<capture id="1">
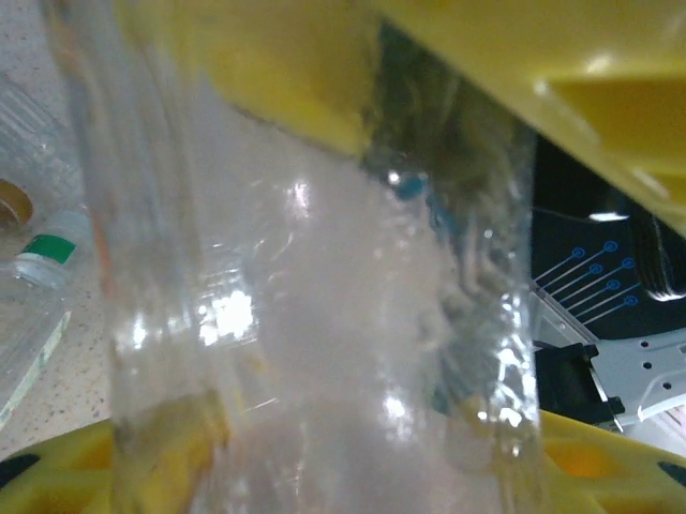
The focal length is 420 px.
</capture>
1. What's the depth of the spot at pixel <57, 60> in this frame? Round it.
approximately 44 centimetres
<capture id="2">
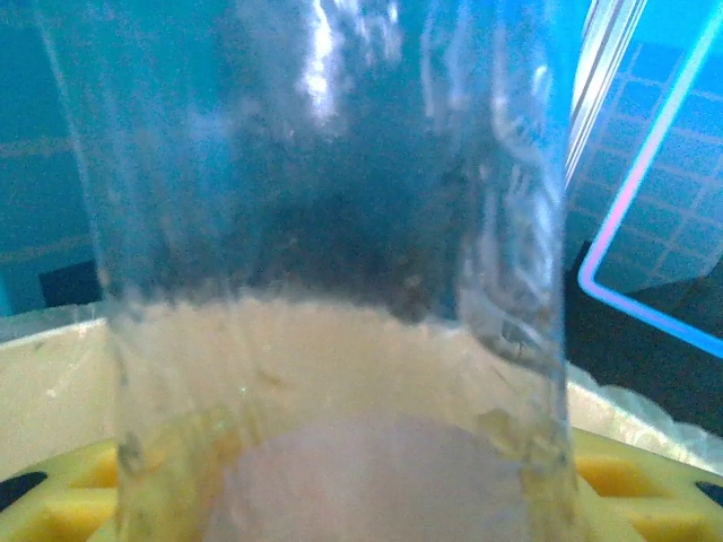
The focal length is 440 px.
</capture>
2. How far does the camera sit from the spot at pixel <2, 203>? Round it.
approximately 13 centimetres
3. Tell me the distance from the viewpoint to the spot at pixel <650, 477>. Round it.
approximately 6 centimetres
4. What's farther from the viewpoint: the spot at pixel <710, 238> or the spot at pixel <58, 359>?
the spot at pixel <710, 238>
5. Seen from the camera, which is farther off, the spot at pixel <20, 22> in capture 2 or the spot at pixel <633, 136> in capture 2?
the spot at pixel <633, 136> in capture 2
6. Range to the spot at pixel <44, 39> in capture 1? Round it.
approximately 45 centimetres
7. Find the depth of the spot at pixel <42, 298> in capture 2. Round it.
approximately 16 centimetres
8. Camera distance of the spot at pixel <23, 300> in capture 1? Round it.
approximately 28 centimetres
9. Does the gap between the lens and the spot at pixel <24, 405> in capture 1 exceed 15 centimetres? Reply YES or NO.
YES
